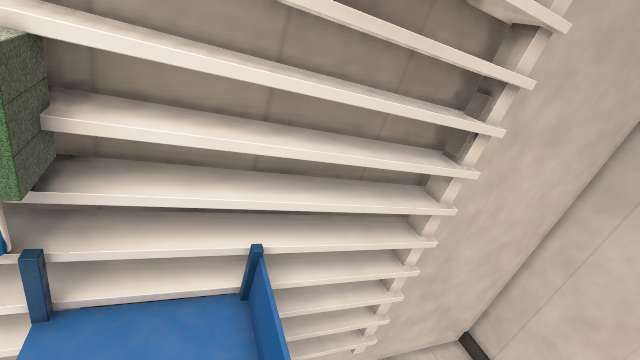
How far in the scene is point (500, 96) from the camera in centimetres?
68.7

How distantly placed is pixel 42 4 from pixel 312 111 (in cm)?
45.3

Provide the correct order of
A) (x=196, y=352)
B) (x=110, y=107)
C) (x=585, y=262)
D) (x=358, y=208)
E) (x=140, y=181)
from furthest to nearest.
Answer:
1. (x=585, y=262)
2. (x=358, y=208)
3. (x=196, y=352)
4. (x=140, y=181)
5. (x=110, y=107)

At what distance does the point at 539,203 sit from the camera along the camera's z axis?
126.1 centimetres

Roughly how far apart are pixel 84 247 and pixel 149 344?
210mm

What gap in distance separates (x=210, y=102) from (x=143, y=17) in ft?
0.55

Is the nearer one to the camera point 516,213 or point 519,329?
point 516,213

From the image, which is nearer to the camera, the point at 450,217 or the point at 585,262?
the point at 450,217

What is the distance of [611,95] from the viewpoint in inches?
40.64

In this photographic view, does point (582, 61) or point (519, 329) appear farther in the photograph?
point (519, 329)

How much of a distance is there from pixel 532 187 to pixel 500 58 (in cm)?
71.1

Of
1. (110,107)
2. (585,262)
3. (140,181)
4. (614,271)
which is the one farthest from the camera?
(585,262)

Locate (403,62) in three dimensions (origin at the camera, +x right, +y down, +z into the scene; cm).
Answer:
(19.3, -27.1, 68.1)

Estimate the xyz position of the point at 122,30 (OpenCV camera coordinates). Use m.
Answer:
(-0.266, -0.202, 0.398)

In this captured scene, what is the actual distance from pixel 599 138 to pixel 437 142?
0.81 m

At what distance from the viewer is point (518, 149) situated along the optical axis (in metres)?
1.01

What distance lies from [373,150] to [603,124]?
105.7 centimetres

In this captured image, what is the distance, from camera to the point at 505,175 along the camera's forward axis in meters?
1.06

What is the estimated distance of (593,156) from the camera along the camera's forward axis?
3.974 feet

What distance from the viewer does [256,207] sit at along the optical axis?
57.8 cm

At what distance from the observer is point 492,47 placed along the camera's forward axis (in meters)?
0.75

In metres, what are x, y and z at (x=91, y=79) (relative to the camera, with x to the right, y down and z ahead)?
(-0.383, -0.168, 0.495)

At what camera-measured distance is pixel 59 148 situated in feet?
1.74
